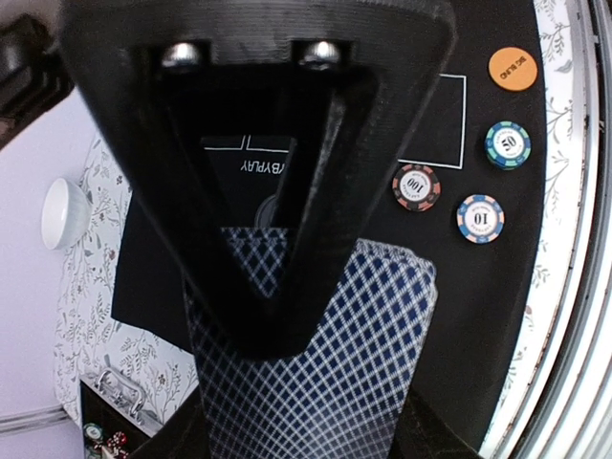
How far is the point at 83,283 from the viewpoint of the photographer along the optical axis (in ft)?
1.542

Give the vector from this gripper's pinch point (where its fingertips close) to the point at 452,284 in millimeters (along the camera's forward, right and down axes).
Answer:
(159, 126, -2)

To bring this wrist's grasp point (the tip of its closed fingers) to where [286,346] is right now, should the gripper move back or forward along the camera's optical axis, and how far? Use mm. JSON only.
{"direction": "back", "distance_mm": 29}

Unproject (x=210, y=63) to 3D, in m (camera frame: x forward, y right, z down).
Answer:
(0.044, -0.014, -0.024)

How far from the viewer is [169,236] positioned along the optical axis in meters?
0.056

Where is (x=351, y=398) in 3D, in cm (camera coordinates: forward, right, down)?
(6.7, 1.1, 4.0)

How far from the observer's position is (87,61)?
3.7 cm

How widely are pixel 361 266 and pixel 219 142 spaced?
34.0cm

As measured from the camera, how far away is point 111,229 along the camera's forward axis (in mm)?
448

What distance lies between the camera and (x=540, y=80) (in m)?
0.230

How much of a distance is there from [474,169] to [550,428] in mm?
250

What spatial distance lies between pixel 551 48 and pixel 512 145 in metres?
0.139

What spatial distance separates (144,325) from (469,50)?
49.6cm

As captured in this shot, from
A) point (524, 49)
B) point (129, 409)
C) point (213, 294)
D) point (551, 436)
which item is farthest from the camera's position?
point (129, 409)

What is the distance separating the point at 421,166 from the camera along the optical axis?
0.264 m

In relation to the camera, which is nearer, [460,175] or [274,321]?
[274,321]

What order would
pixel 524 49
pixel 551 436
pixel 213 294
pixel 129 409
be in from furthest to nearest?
pixel 129 409, pixel 524 49, pixel 551 436, pixel 213 294

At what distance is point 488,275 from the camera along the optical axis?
0.787 feet

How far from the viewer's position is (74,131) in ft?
1.551

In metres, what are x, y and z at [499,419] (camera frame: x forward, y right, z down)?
(0.215, 0.172, 0.170)

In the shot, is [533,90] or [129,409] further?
[129,409]

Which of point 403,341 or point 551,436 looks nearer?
point 403,341

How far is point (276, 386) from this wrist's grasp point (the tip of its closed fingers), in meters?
0.030

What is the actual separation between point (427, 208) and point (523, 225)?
3.39 inches

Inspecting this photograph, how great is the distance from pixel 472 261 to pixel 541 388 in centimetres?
13.9

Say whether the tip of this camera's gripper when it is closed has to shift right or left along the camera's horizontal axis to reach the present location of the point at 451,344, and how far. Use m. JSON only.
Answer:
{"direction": "right", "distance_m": 0.125}

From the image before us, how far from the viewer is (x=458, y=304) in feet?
0.813
